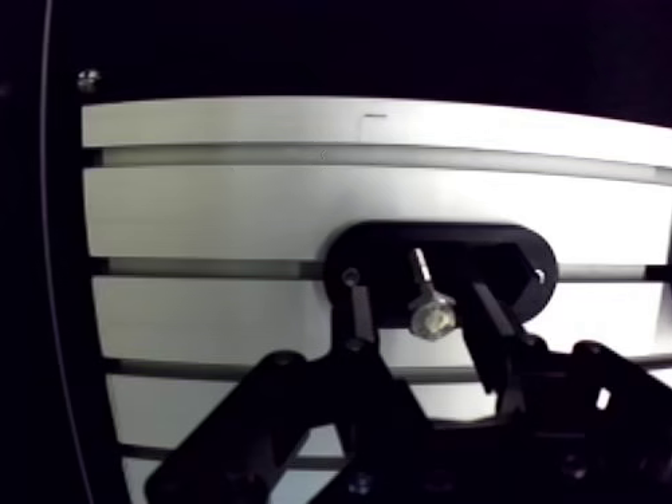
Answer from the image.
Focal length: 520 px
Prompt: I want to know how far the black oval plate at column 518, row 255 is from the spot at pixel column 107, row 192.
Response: about 18.1 centimetres

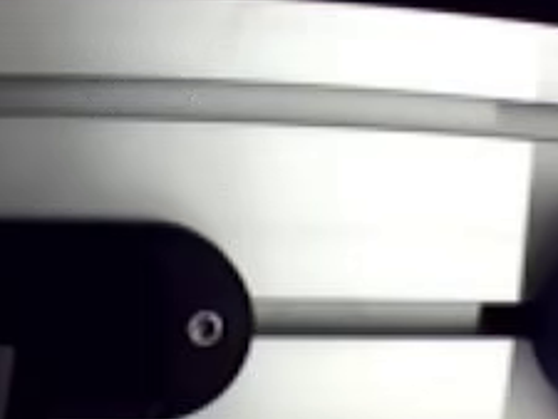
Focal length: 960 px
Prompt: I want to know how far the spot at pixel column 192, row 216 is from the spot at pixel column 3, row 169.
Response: about 4.4 centimetres

